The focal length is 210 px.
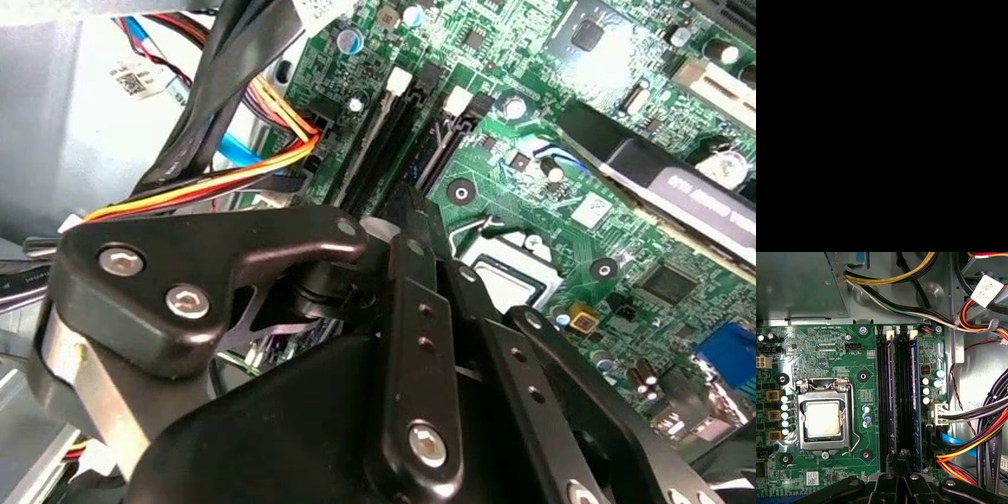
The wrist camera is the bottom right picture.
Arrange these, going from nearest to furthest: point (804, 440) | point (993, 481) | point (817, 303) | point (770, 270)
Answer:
point (770, 270)
point (993, 481)
point (817, 303)
point (804, 440)

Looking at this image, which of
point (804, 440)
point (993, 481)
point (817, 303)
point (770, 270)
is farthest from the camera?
point (804, 440)

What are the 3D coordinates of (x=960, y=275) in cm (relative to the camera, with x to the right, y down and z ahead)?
(5.5, -7.1, 14.4)

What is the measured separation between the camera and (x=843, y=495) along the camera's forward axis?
0.302 ft

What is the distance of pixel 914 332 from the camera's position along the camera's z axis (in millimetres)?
180

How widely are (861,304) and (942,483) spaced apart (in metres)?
0.173

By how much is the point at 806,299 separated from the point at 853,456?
0.142m

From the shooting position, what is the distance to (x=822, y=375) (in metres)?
0.196

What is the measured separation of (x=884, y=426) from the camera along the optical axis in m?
0.195

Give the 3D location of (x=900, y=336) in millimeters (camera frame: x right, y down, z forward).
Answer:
(17, -38, 192)

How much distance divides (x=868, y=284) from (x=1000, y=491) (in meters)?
0.199

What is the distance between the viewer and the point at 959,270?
0.476 feet

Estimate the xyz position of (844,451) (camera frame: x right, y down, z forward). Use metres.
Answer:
(-0.036, 0.069, 0.196)

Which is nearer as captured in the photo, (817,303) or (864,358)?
(817,303)

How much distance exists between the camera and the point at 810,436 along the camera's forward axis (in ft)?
0.623

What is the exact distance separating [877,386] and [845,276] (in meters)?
0.100

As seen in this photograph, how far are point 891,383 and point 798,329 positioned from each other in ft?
0.329

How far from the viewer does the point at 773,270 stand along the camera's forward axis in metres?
0.115

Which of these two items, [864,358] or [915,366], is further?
[864,358]

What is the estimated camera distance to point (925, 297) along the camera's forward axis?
0.209 m

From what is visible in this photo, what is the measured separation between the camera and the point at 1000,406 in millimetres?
150

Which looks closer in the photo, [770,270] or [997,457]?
[770,270]

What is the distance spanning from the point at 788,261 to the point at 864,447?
0.158 metres
